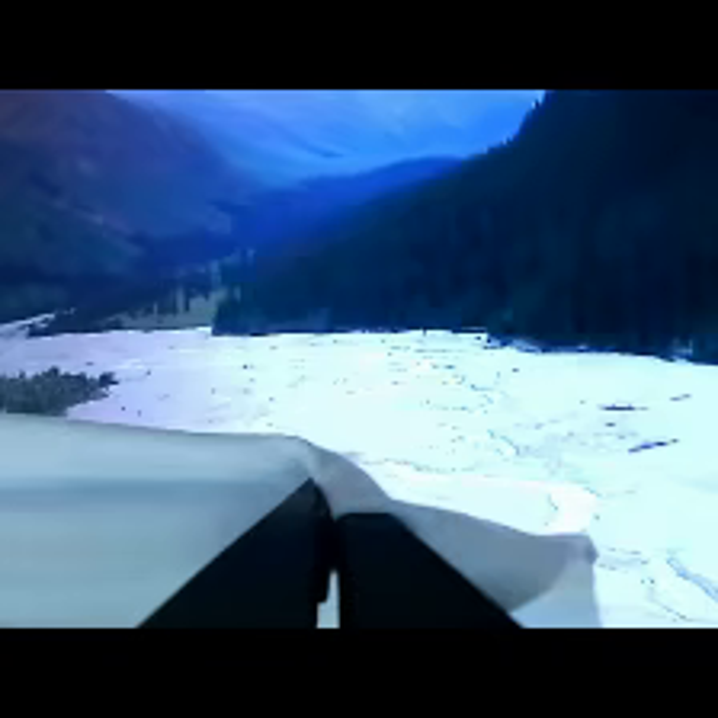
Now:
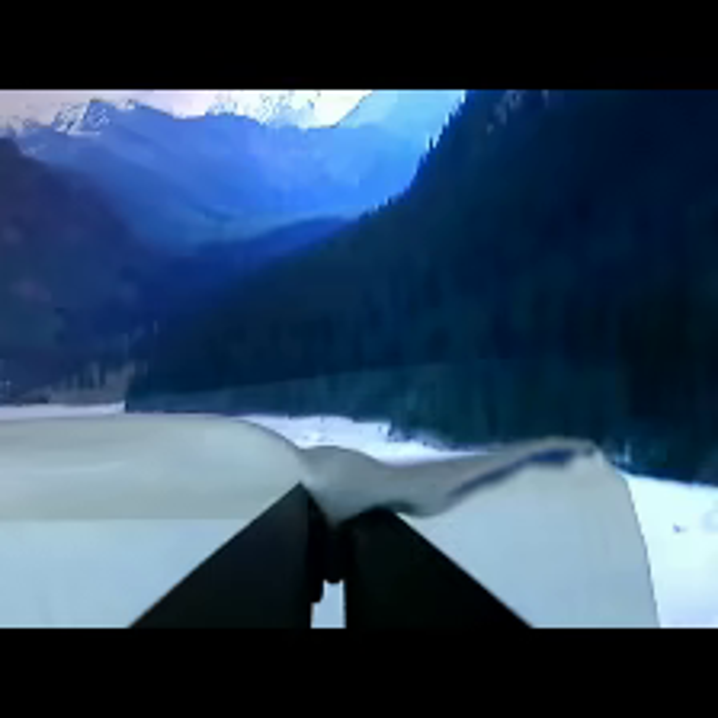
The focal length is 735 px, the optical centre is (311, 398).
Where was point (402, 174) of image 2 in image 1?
[496, 122]
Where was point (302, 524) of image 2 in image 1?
on the gripper
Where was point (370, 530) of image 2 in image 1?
on the gripper
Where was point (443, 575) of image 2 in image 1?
on the gripper
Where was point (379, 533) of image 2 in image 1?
on the gripper
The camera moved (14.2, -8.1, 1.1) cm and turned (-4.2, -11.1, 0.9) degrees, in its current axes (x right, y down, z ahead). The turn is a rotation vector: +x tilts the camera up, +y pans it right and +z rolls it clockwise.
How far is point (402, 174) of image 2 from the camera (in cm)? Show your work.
In image 1: (496, 122)
Lens distortion: small
Corrected for the turn = (496, 122) rotated by (4.2, 11.1, -0.9) degrees = (661, 31)
Disparity in x = 661 − 402 = 259 px
Pixels from centre = 661 − 311 = 350 px
Depth = (focal length × move right − pixels from centre × move ahead) ÷ disparity = (735 × 14.2 − 350 × 1.1) ÷ 259 = (10437 − 385) ÷ 259 = 10052 ÷ 259 = 38.8 cm
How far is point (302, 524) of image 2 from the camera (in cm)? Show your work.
In image 1: it moves with the camera, so can't triangulate
Estimated depth ≈ 13.6 cm
